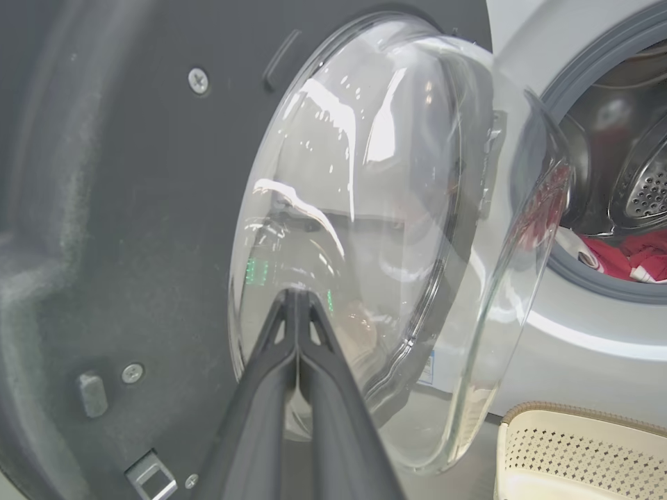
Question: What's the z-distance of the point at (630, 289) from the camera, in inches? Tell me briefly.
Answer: 15.9 inches.

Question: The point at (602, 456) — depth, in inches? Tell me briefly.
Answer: Close to 18.1 inches.

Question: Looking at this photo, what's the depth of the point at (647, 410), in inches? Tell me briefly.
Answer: That's 17.8 inches.

